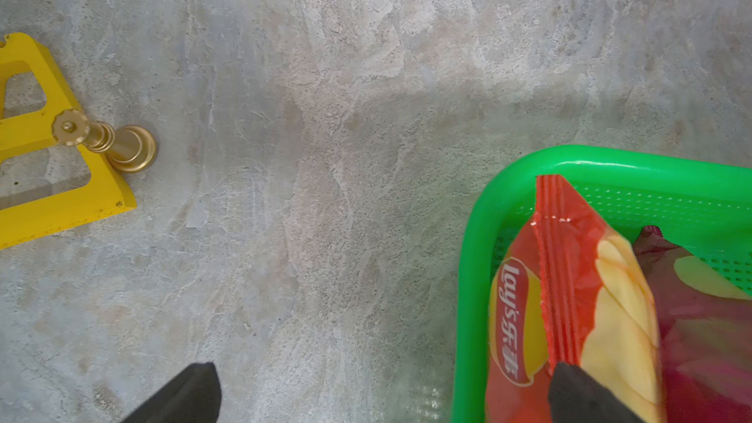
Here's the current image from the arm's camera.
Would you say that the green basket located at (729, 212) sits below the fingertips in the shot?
no

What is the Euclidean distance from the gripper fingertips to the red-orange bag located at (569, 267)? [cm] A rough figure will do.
7

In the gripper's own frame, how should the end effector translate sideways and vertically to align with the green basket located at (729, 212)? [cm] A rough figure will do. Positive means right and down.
22, 4

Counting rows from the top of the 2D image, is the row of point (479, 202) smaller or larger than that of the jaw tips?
smaller

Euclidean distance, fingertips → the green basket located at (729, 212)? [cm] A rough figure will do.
26

